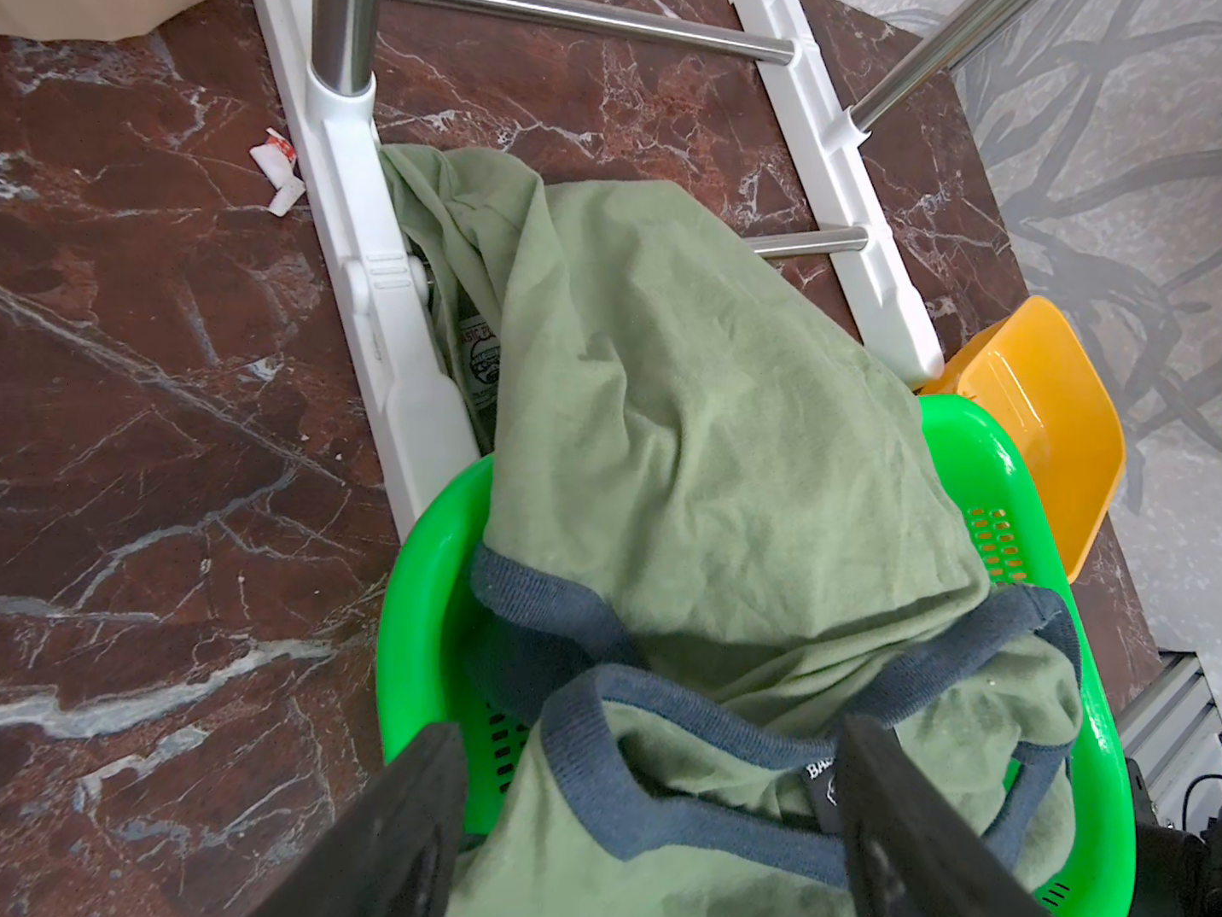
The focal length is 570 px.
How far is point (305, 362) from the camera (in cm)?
25.9
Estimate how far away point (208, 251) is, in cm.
25.1
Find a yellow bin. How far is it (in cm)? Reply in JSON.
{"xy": [1025, 372], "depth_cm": 55.8}
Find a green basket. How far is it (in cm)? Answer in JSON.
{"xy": [422, 686], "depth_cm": 16.5}
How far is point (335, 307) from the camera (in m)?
0.27
